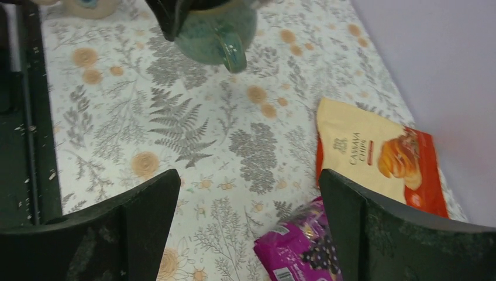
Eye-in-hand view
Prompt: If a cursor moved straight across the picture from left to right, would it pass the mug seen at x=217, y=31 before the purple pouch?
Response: yes

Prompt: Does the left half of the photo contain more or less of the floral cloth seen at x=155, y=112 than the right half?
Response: more

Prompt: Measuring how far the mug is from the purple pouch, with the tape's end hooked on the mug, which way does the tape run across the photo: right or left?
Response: right

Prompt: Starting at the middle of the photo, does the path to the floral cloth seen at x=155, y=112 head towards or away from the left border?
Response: towards

